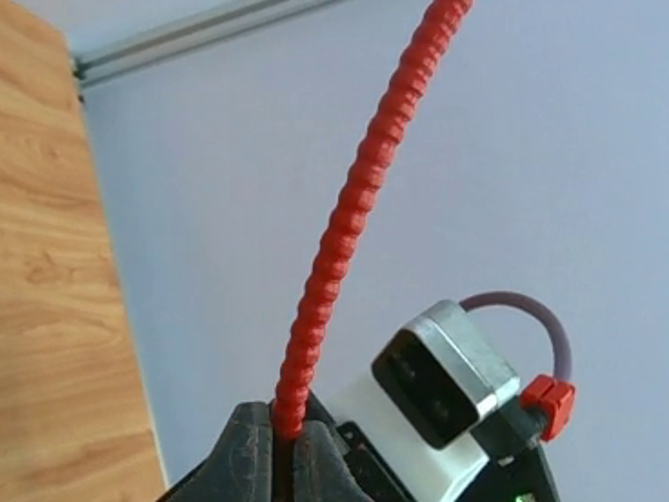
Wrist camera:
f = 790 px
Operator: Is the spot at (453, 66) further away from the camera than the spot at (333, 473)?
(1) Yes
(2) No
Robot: (1)
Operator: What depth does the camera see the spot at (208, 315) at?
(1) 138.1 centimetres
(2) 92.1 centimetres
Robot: (2)
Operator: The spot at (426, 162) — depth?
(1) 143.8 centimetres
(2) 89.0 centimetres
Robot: (2)
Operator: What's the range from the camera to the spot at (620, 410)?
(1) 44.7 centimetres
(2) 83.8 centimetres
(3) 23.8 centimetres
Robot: (2)
